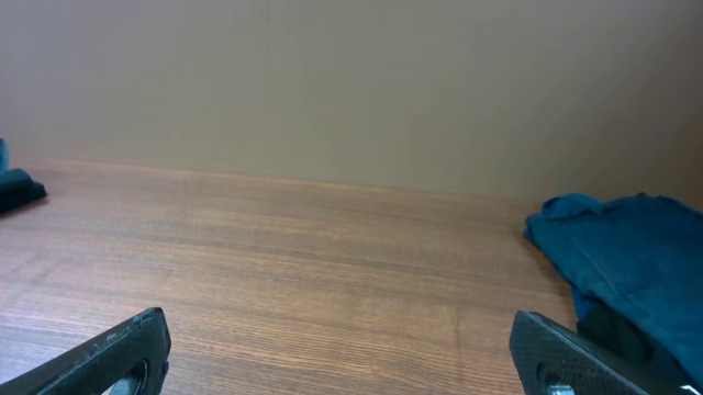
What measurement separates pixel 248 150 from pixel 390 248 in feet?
1.067

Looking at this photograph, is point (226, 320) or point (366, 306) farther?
point (366, 306)

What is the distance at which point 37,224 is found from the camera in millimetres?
477

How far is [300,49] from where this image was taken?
545mm

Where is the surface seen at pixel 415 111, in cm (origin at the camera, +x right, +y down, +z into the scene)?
(10.7, -13.5, 56.6)

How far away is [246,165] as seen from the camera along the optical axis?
2.123 ft

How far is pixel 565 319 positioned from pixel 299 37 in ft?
1.649

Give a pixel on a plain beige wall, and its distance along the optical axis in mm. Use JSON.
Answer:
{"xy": [352, 89], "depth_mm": 563}

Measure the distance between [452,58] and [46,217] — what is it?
62.1 cm

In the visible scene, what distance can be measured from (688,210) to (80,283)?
2.427 ft

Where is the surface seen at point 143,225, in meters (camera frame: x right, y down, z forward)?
(-0.280, 0.040, 0.484)

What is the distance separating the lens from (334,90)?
0.567 metres

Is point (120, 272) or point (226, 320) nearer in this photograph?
point (226, 320)

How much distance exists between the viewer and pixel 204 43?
1.837 feet

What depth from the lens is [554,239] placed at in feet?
1.456

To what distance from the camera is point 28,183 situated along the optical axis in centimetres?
52.3

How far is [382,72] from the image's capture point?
0.546m

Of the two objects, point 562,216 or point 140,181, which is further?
point 140,181
